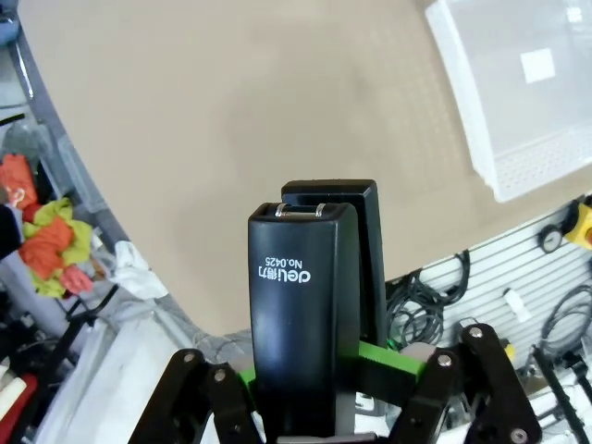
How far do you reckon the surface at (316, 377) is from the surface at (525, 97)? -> Best guess: 15.7 inches.
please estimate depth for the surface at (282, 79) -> It's 12.7 inches away.
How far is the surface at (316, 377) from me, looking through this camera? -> Roughly 3.5 inches.
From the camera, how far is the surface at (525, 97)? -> Roughly 12.3 inches from the viewpoint.
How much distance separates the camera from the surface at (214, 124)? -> It's about 13.6 inches away.
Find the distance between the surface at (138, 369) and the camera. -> Looks like 50.9 inches.
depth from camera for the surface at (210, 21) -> Estimated at 11.6 inches.
